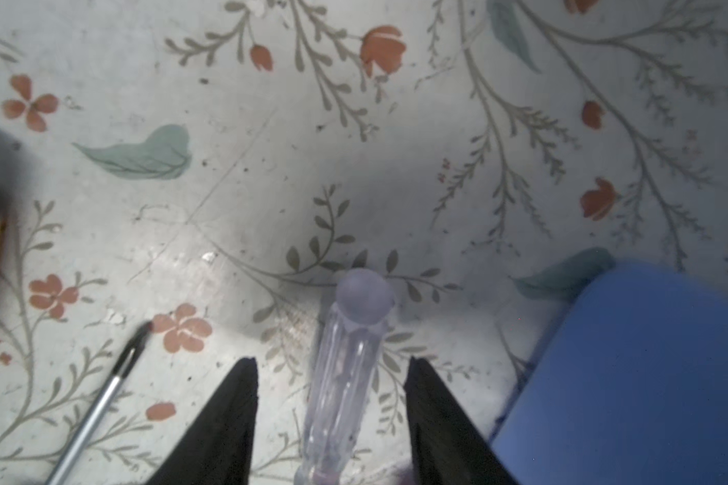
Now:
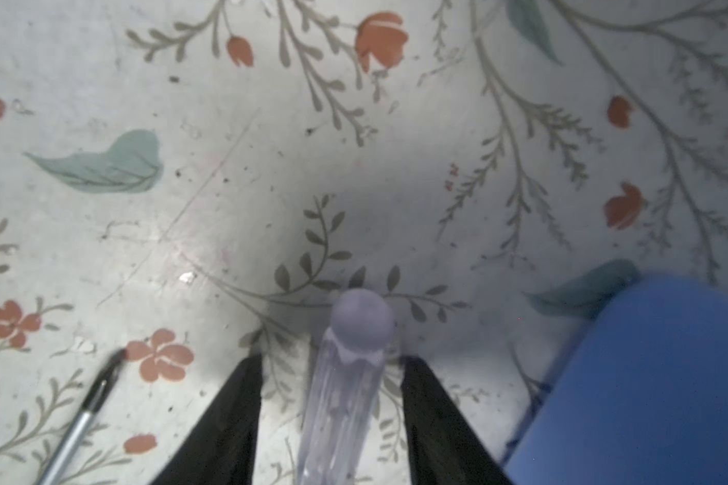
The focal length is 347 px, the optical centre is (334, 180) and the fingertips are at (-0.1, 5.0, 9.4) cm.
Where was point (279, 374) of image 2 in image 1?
[288, 347]
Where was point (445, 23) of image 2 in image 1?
[438, 35]
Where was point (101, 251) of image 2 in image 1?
[134, 231]
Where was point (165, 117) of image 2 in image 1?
[194, 113]
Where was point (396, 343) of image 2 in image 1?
[394, 321]
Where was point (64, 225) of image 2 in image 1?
[103, 207]
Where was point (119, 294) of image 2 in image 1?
[148, 271]
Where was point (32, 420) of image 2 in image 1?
[65, 386]
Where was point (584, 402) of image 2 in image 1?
[564, 376]
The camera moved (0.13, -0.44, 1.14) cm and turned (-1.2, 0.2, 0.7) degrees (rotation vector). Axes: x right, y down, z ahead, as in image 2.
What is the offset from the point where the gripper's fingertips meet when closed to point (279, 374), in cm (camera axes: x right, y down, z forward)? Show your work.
Same point in image 1: (288, 347)
Lens distortion: small
Corrected for the turn = (288, 347) rotated by (1.2, -0.2, -0.7) degrees = (289, 339)
Disparity in y = 339 − 374 = -35 px
Pixels from centre = 339 − 180 = 159 px
Depth = (focal length × move down − pixels from centre × move ahead) / disparity = (347 × (-0.44) − 159 × 1.14) / (-35) = (-152.68 − 181.26) / (-35) = -333.94 / (-35) = 9.5 cm
Right of the camera ≈ -1.5 cm
Down from the camera ≈ 5.0 cm
Offset = (right, down, depth) − fingertips = (-1.5, 5.0, 9.5) − (-0.1, 5.0, 9.4) = (-1.4, 0.0, 0.1) cm
Would the fingertips close on that exact spot? yes
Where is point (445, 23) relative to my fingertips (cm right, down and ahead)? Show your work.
Same point in image 1: (438, 35)
Lens distortion: small
Corrected for the turn = (438, 35) rotated by (1.2, -0.2, -0.7) degrees = (436, 25)
Disparity in x = 436 − 445 = -9 px, too small to triangulate
Depth by eye ≈ 7.7 cm
Right of the camera ≈ 2.5 cm
Down from the camera ≈ -3.3 cm
Offset = (right, down, depth) − fingertips = (2.5, -3.3, 7.7) − (-0.1, 5.0, 9.4) = (2.6, -8.3, -1.7) cm
Would the fingertips close on that exact spot? no
